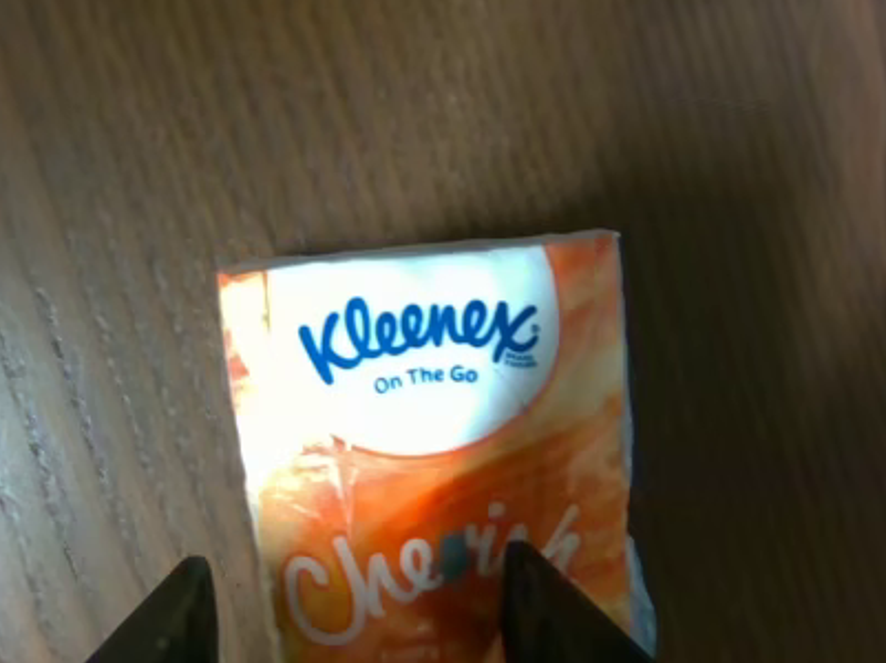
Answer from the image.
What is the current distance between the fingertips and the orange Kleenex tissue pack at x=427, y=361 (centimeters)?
3.6
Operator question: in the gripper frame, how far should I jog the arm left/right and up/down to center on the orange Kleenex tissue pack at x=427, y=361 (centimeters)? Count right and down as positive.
[1.1, -3.4]
